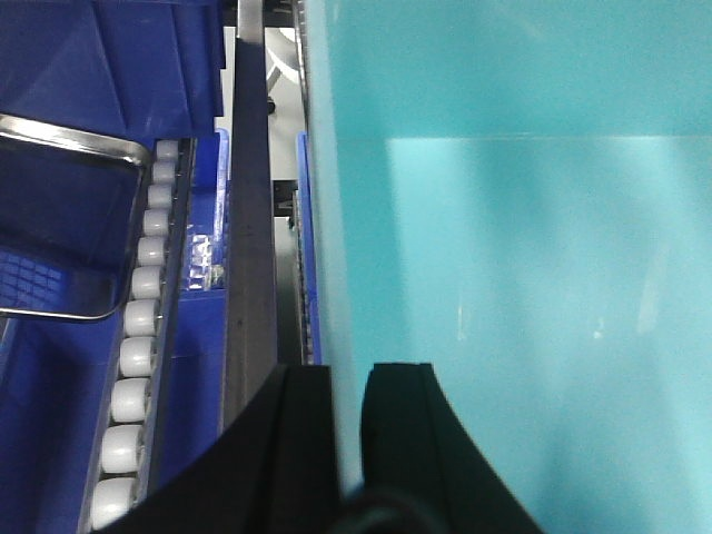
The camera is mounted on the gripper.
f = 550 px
Of pixel (484, 40) and pixel (154, 287), which one is farther from the camera? Tell me briefly. My answer is pixel (154, 287).
Which of pixel (259, 55) and pixel (150, 428) is at the front, depth-wise? Tell me briefly. It looks like pixel (150, 428) is nearer.
Between pixel (58, 68) and pixel (458, 22), which is further from where the shot was taken? Tell me briefly. Looks like pixel (58, 68).
does pixel (211, 455) sit further than 20 cm away from the lens
(yes/no) no
